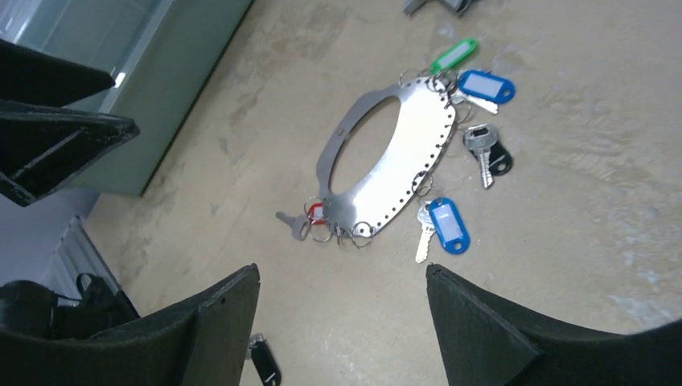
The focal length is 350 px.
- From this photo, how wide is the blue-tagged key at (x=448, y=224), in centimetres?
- 2.2 centimetres
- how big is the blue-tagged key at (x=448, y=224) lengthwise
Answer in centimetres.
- 4.7 centimetres
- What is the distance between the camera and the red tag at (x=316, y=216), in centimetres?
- 35.8 centimetres
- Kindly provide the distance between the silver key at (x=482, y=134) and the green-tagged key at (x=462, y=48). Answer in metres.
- 0.093 metres
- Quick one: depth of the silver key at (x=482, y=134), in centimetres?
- 28.9 centimetres
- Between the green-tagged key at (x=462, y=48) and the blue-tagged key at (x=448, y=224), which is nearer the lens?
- The blue-tagged key
